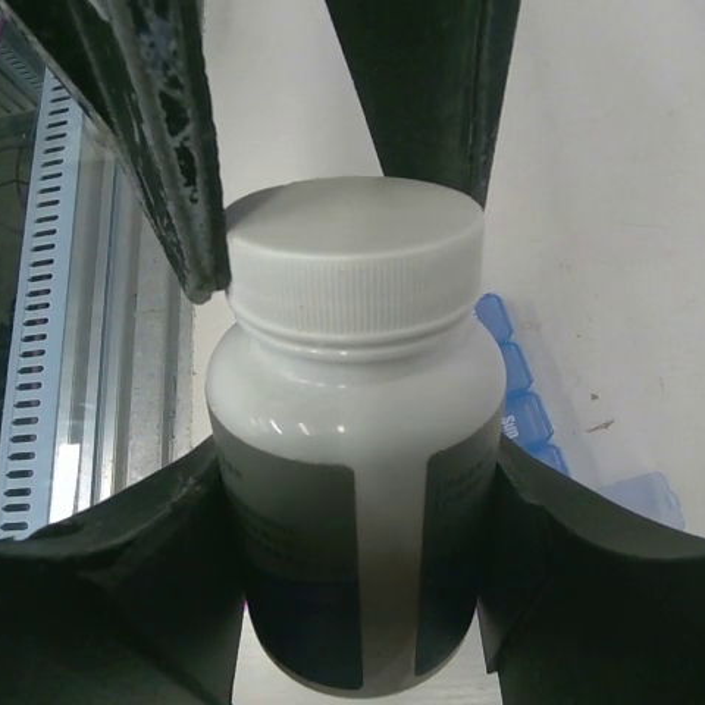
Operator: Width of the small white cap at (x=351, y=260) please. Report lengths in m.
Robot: approx. 0.035 m
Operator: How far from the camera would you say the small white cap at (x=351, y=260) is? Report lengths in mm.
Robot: approx. 72 mm
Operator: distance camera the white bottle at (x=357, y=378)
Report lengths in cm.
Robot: approx. 8.1 cm
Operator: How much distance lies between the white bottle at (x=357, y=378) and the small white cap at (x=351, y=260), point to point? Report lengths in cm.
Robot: approx. 1.8 cm
